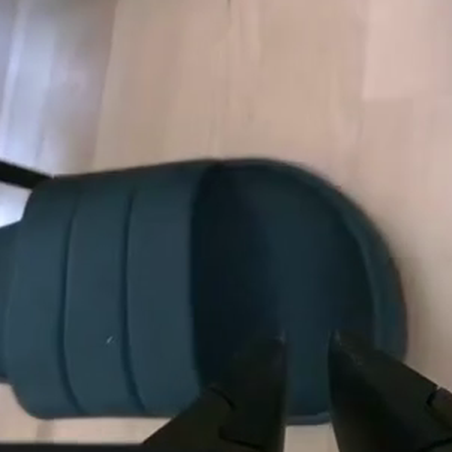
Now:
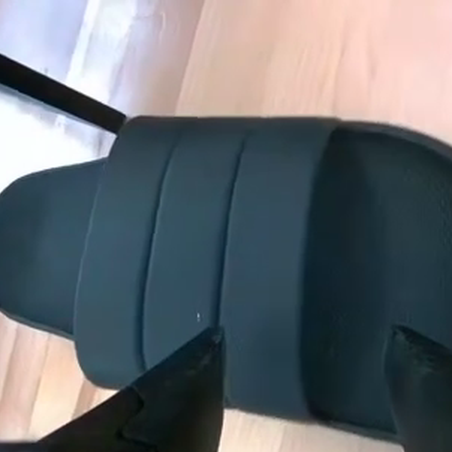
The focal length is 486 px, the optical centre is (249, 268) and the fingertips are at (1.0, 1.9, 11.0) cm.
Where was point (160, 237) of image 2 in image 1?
[72, 279]
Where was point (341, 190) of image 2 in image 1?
[220, 218]
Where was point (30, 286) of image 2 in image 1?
out of view
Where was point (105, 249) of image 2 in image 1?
[27, 295]
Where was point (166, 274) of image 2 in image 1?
[80, 309]
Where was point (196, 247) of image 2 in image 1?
[103, 282]
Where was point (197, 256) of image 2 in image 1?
[104, 289]
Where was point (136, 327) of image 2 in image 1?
[60, 360]
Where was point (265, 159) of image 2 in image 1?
[153, 199]
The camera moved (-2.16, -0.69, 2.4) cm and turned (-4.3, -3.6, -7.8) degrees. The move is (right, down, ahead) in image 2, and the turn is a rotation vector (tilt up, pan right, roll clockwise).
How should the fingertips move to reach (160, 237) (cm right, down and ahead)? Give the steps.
Match in image 1: (72, 279)
Lens distortion: small
With the camera's turn undone = (72, 279) rotated by (4.3, 3.6, 7.8) degrees = (108, 221)
Shift in x = 108 - 160 = -52 px
Pixels from centre = 108 - 249 = -141 px
Depth = (focal length · move right - pixels from centre · move ahead) / shift = (486 · (-2.16) - (-141) · 2.4) / (-52) = (-1049.76 - (-338.4)) / (-52) = -711.36 / (-52) = 13.7 cm
Right of the camera = (x - centre x) · depth / focal length = (160 - 249) · 13.7 / 486 = -2.5 cm
Down from the camera = (y - centre y) · depth / focal length = (237 - 268) · 13.7 / 486 = -0.9 cm
Offset = (right, down, depth) - fingertips = (-2.5, -0.9, 13.7) - (1.0, 1.9, 11.0) = (-3.5, -2.8, 2.7) cm
Between the fingers? no
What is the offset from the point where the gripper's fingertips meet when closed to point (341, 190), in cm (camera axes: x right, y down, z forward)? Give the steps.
Match in image 1: (220, 218)
Lens distortion: small
With the camera's turn undone = (220, 218) rotated by (4.3, 3.6, 7.8) degrees = (260, 180)
Shift in x = 260 - 341 = -81 px
Pixels from centre = 260 - 249 = 11 px
Depth = (focal length · move right - pixels from centre · move ahead) / shift = (486 · (-2.16) - 11 · 2.4) / (-81) = (-1049.76 - 26.4) / (-81) = -1076.16 / (-81) = 13.3 cm
Right of the camera = (x - centre x) · depth / focal length = (341 - 249) · 13.3 / 486 = 2.5 cm
Down from the camera = (y - centre y) · depth / focal length = (190 - 268) · 13.3 / 486 = -2.1 cm
Offset = (right, down, depth) - fingertips = (2.5, -2.1, 13.3) - (1.0, 1.9, 11.0) = (1.5, -4.0, 2.3) cm
Between the fingers? no
